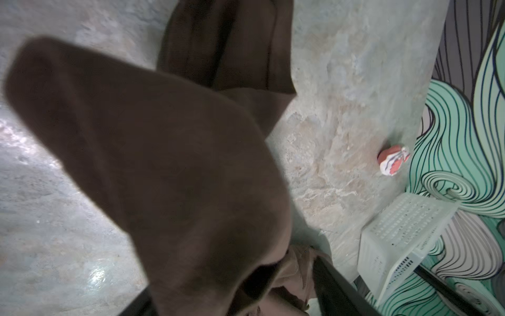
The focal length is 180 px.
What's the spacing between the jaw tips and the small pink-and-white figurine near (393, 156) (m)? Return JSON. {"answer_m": 0.355}
